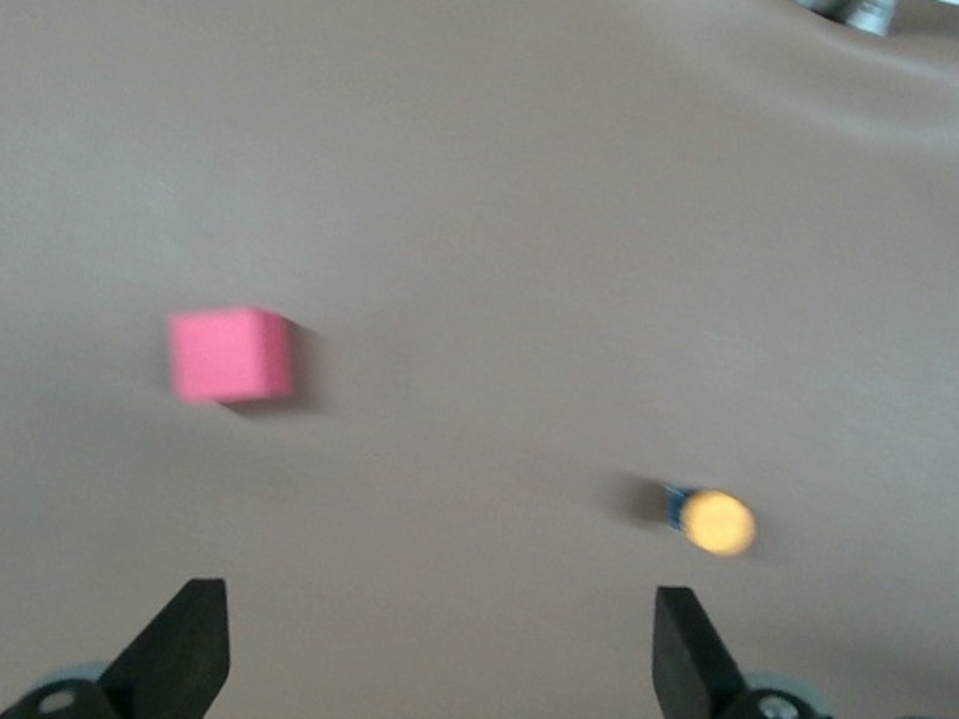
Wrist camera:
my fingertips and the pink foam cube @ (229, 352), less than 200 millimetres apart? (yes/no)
No
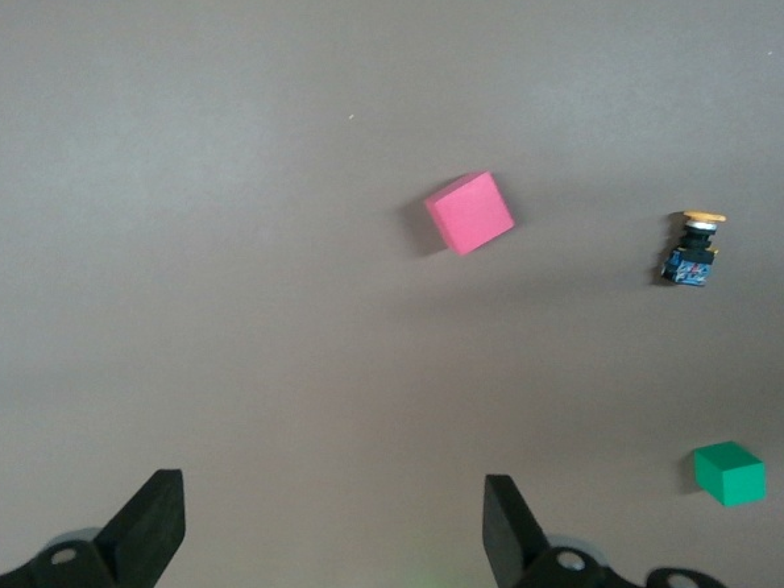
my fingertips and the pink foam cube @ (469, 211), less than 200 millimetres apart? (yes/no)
No
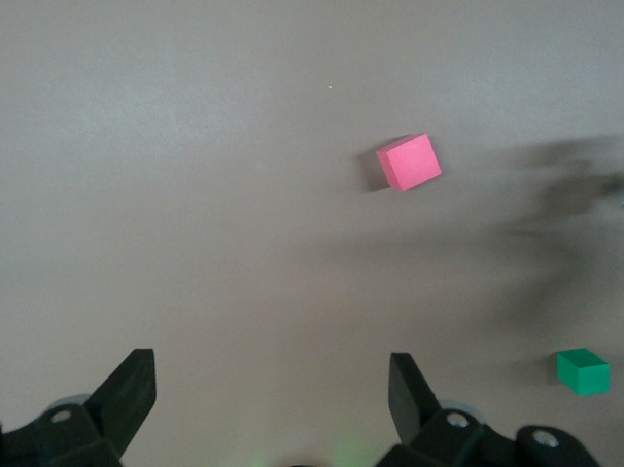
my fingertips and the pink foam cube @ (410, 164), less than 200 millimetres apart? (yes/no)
No
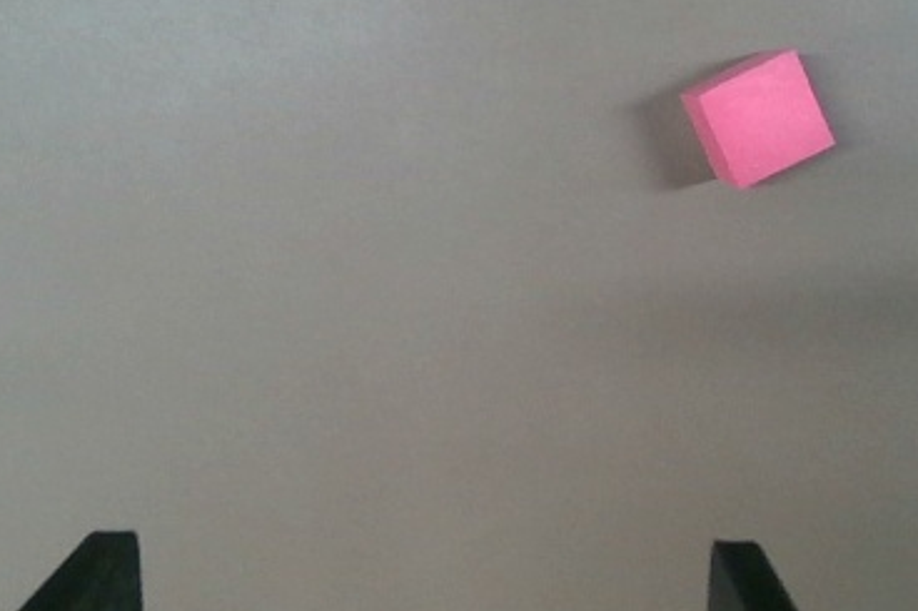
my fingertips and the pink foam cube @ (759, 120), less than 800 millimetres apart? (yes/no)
Yes
